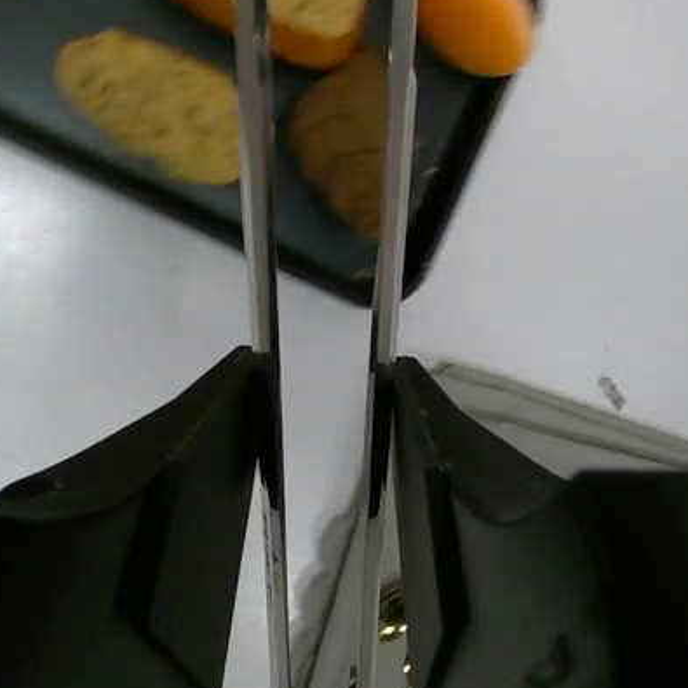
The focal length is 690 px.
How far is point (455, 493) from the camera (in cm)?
7.3
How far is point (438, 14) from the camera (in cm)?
38.9
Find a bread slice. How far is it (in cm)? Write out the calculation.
Pixel: (166, 107)
Opposite edges: (58, 55), (237, 145)
Apparent span = √((237 − 58)² + (145 − 55)²) = 200 px
Actual span ≈ 9.6 cm
Distance = focal length × actual span ÷ apparent span = 690 × 9.6 ÷ 200 = 33.1 cm
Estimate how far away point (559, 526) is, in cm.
4.0
